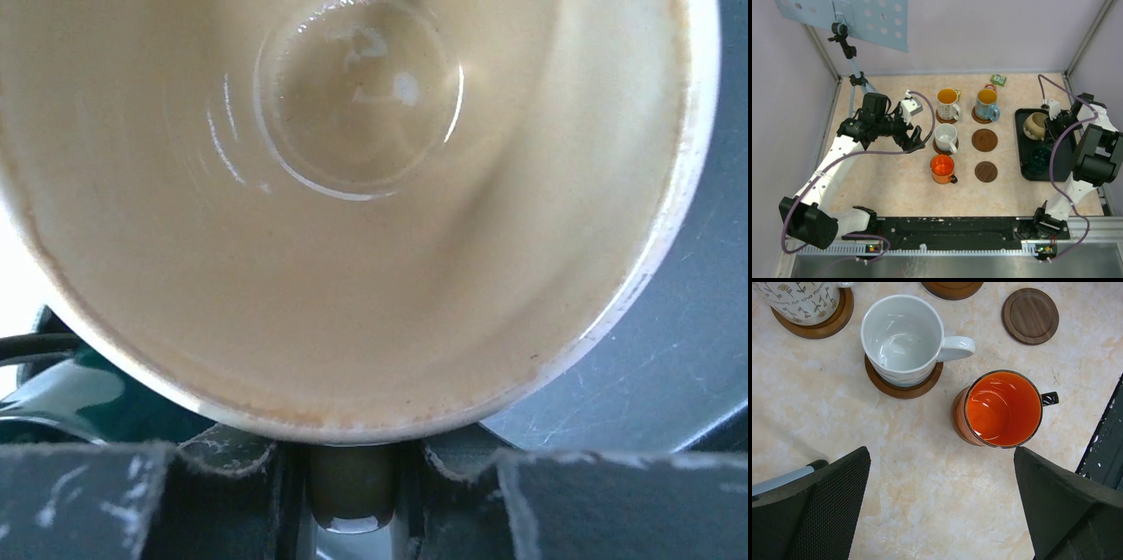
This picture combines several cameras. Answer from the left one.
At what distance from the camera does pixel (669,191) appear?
0.072 m

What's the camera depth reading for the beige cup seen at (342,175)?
0.142 m

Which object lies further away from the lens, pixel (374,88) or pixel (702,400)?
pixel (702,400)

